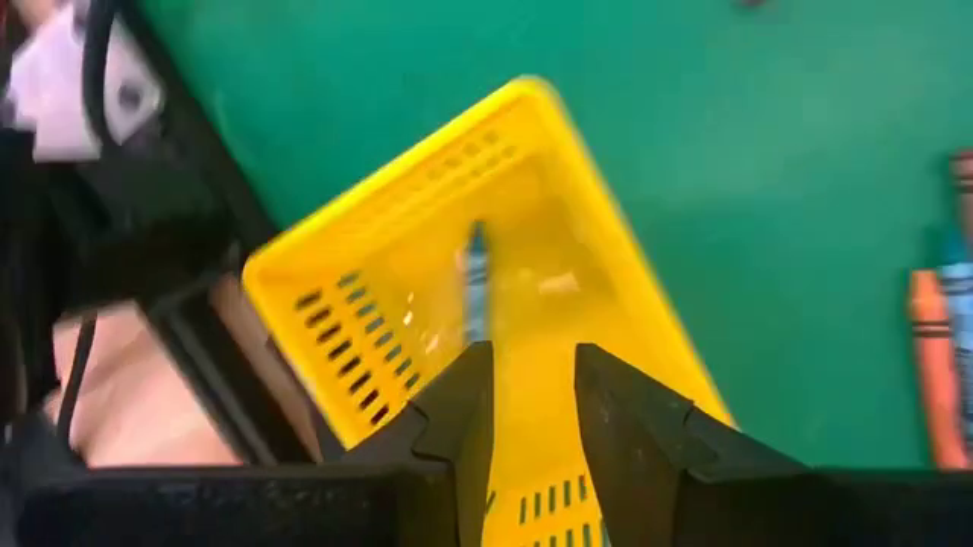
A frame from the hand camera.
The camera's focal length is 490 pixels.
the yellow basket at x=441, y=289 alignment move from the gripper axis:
left: 3.1 cm / down: 2.0 cm
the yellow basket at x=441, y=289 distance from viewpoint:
20.8 cm
